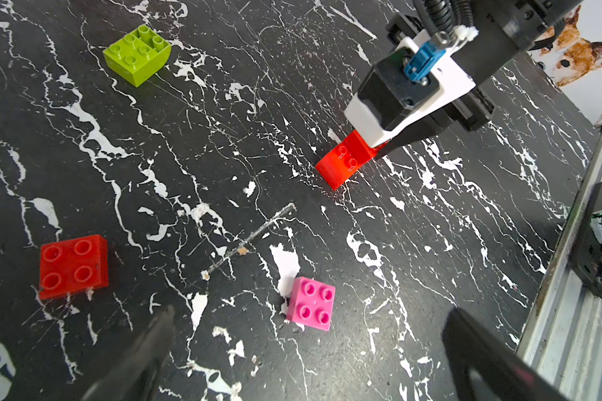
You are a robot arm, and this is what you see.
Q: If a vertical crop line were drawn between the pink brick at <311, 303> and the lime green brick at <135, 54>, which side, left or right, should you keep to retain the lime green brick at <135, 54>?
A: left
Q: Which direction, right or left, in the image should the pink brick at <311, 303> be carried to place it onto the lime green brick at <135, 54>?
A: left
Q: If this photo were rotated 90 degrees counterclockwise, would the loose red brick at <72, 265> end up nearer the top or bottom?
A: bottom
